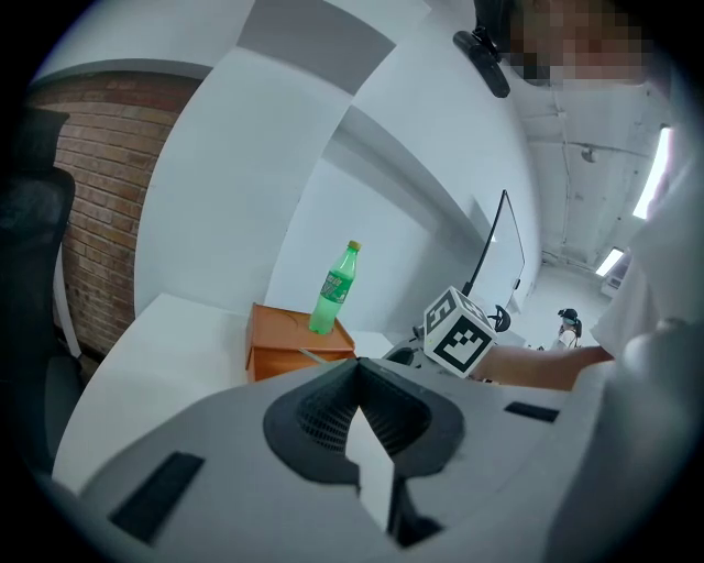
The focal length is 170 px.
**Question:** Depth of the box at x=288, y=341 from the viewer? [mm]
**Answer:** 322mm.

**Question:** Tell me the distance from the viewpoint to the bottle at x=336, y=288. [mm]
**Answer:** 374mm.

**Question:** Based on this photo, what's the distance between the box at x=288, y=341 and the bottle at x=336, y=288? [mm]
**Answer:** 154mm.

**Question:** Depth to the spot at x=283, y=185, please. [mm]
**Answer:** 375mm.

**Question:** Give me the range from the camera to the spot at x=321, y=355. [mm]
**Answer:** 354mm.

